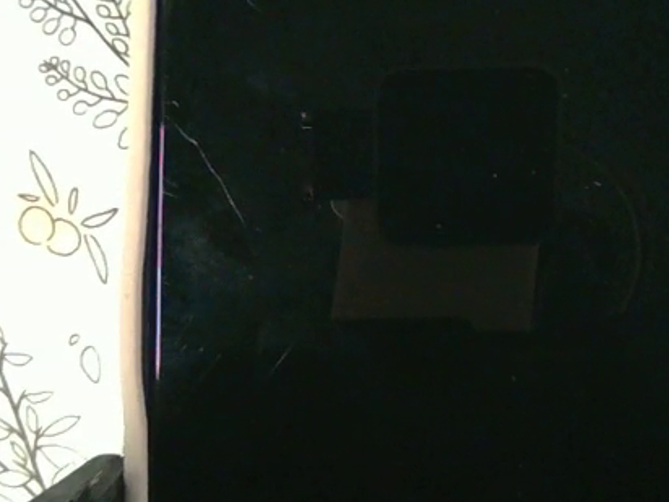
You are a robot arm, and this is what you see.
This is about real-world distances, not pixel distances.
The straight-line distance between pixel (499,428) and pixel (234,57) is 0.057 m.
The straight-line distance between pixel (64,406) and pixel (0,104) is 0.042 m.
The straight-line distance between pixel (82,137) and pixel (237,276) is 0.029 m.
